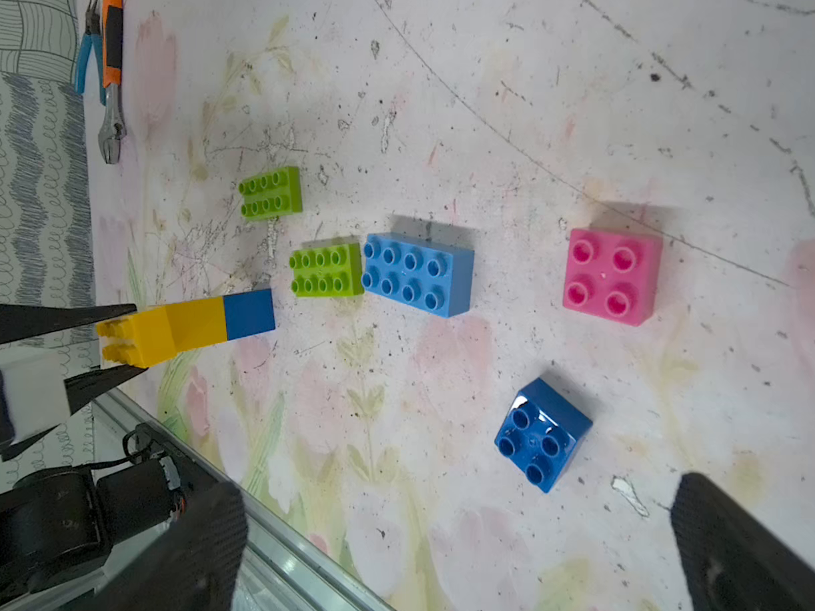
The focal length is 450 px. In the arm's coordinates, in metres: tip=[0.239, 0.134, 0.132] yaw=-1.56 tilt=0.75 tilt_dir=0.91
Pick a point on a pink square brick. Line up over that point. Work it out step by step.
Pink square brick: pixel (613, 261)
Spot straight below the gripper: (625, 368)
Offset right in the picture ~ 0.001 m
Offset up in the picture ~ 0.045 m
Picture right, in the arm's axes = (cos(yaw), sin(yaw)) = (cos(-1.56), sin(-1.56)) = (0.011, -1.000)
Picture up, in the arm's axes = (-sin(yaw), cos(yaw)) = (1.000, 0.011)
Move = offset right * picture right + offset up * picture up = 0.001 * (0.011, -1.000) + 0.045 * (1.000, 0.011) = (0.045, -0.001) m
New position = tip + move = (0.239, 0.134) + (0.045, -0.001) = (0.284, 0.133) m
Length of the move = sqrt(0.045**2 + (-0.001)**2) = 0.045 m
Lined up before the move (within 0.02 m)? 0.045 >= 0.02, so no
